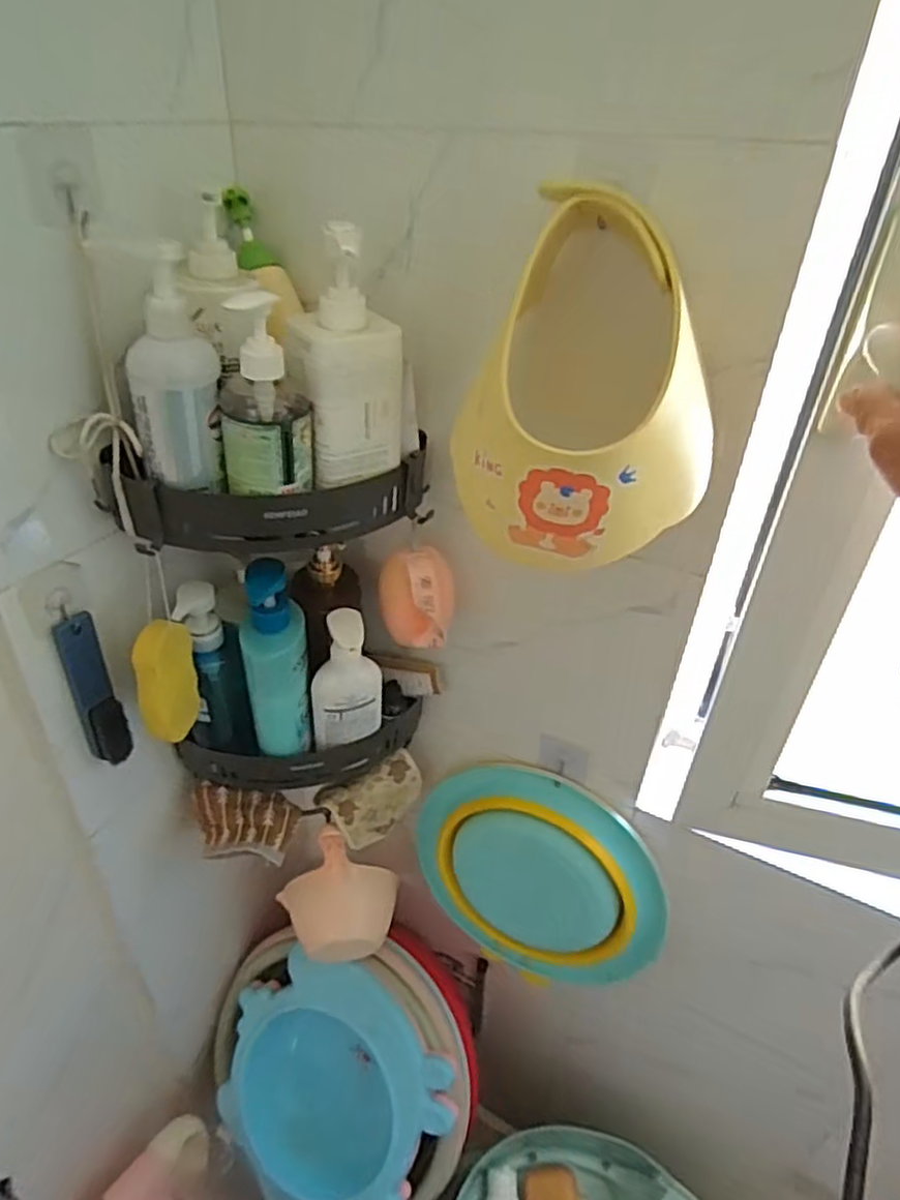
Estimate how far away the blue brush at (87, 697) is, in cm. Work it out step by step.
Edges: (66, 611), (117, 765)
Physical size across the view ~ 14.7 cm
Size in pixels = sqrt((117 - 66)**2 + (765 - 611)**2) = 162 px
Focal length ~ 710 px
Distance from the camera = focal length * physical size / size in pixels = 710 * 14.7 / 162 = 64.4 cm
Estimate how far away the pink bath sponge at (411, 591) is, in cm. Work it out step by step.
Edges: (419, 546), (419, 649)
Physical size across the view ~ 10.2 cm
Size in pixels = 649 - 546 = 103 px
Distance from the camera = focal length * physical size / size in pixels = 710 * 10.2 / 103 = 70.3 cm
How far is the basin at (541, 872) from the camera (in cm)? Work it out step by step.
Edges: (421, 872), (659, 872)
Physical size across the view ~ 28.5 cm
Size in pixels = 659 - 421 = 238 px
Distance from the camera = focal length * physical size / size in pixels = 710 * 28.5 / 238 = 85.0 cm
